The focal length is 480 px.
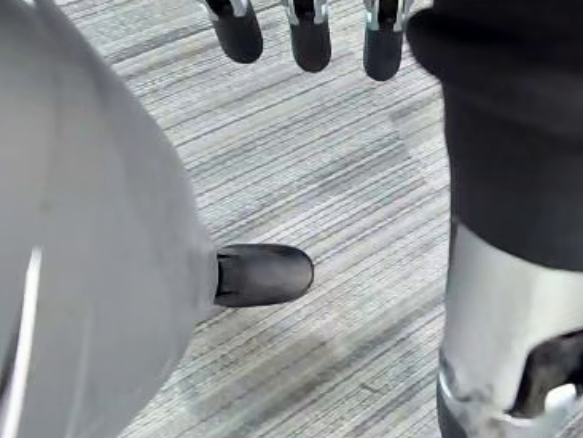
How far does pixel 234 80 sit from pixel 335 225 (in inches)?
8.34

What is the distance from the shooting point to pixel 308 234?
1.874 feet

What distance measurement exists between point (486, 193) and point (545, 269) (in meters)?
0.016

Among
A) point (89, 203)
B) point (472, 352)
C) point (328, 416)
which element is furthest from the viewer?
point (328, 416)

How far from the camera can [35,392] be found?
113 mm

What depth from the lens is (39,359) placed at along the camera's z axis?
0.365 ft

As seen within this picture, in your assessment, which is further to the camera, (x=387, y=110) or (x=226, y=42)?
(x=387, y=110)

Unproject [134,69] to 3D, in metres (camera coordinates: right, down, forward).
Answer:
(-0.177, -0.173, 0.575)

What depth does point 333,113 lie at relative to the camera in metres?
0.590

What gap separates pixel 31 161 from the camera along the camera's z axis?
0.338 feet

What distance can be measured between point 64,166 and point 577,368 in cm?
11.0

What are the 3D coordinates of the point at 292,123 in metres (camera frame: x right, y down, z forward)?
(0.001, -0.117, 0.585)

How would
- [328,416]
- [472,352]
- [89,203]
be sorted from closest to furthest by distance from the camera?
[472,352], [89,203], [328,416]

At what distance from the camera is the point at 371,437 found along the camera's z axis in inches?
21.61

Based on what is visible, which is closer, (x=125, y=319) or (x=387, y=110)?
(x=125, y=319)

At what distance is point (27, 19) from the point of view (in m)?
0.104

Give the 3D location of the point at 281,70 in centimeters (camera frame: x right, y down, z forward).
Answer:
(-1.3, -18.3, 59.1)

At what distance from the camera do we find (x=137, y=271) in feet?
0.500

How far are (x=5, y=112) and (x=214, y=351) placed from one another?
19.01 inches

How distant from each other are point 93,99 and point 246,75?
48.1cm

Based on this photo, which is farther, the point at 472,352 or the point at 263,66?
the point at 263,66

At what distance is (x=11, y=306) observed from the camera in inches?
4.02

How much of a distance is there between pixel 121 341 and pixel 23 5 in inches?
3.46
